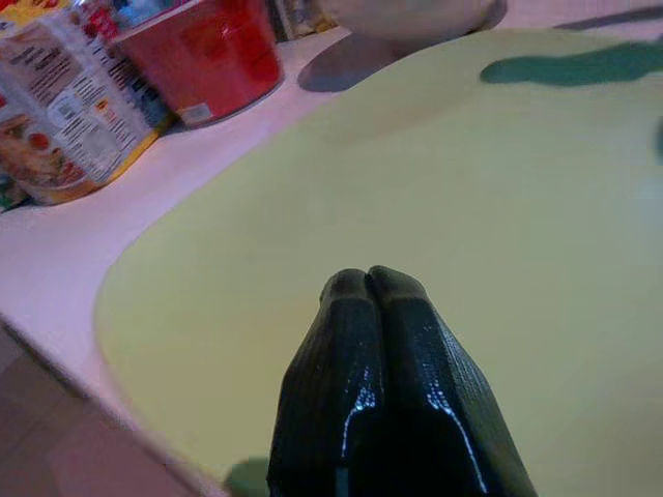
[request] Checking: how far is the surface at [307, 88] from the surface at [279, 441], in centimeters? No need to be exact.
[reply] They're about 32cm apart.
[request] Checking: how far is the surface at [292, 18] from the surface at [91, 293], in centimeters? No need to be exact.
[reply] They're about 38cm apart.
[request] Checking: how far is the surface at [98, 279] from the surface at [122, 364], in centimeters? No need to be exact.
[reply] They're about 8cm apart.
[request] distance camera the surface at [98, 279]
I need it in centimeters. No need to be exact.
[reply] Roughly 22cm.
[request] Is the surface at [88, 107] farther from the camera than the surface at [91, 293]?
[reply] Yep
